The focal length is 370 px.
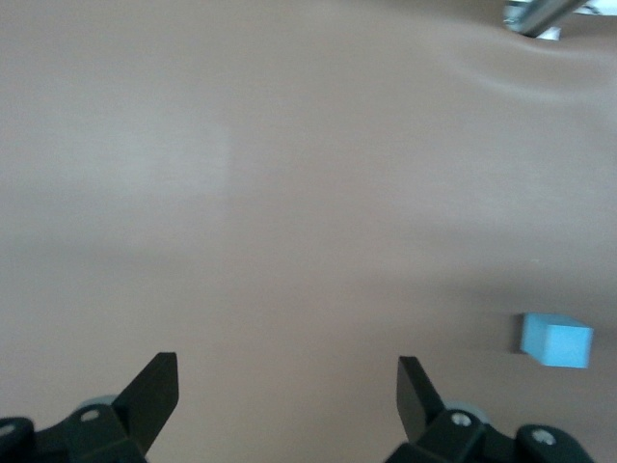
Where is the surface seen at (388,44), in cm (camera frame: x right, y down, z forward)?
(11.2, -28.0, 54.5)

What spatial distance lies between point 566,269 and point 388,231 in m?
0.28

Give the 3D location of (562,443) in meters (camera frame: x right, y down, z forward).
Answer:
(0.063, 0.052, 0.093)

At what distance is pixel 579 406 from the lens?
585 mm

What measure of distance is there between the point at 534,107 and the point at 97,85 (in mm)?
651

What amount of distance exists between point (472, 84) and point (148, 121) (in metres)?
0.48

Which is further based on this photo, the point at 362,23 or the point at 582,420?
the point at 582,420

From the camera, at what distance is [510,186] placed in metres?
0.56

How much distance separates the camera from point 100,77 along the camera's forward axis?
0.55 metres

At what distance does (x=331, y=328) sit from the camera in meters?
0.58

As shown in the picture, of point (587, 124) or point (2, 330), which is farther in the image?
point (2, 330)

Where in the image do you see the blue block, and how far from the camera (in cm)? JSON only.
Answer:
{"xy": [555, 340], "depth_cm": 52.3}

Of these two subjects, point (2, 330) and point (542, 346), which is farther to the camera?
point (2, 330)

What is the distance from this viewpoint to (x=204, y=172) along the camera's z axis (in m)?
0.56

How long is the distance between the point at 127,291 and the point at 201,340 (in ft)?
0.45

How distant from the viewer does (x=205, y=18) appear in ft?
1.79

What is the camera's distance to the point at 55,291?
1.910 ft

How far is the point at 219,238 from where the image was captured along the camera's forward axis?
57.2cm
